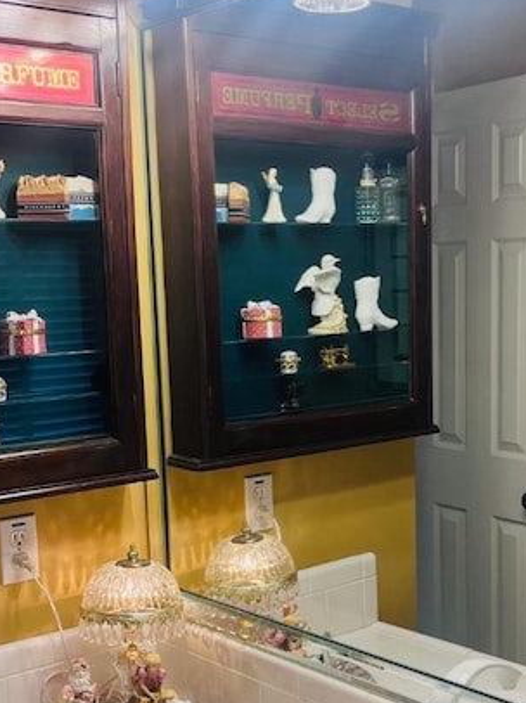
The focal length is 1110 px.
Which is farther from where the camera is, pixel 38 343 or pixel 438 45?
pixel 38 343

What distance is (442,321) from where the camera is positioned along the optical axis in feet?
5.25

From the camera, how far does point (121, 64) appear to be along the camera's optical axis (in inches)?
75.1

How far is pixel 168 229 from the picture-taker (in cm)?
201

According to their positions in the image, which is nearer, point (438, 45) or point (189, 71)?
point (438, 45)

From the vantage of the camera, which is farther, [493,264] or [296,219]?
[296,219]

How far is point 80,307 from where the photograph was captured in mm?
1941

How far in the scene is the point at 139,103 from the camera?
80.2 inches

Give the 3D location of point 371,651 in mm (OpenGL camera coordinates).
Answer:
(167, -463, -1668)

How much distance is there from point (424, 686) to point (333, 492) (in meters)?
0.42

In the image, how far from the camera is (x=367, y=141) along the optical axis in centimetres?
179

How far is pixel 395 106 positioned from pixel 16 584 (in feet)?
3.34

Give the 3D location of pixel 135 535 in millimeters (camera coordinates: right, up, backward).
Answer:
(-237, -345, -2053)

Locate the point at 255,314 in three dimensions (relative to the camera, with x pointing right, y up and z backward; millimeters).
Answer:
(-13, 63, -1955)

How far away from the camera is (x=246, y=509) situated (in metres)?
2.01

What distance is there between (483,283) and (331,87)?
510mm

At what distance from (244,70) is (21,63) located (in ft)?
1.20

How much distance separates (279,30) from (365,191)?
311 millimetres

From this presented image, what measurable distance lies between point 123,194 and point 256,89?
287mm

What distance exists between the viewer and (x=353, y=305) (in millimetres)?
1848

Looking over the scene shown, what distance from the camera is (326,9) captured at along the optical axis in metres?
1.79
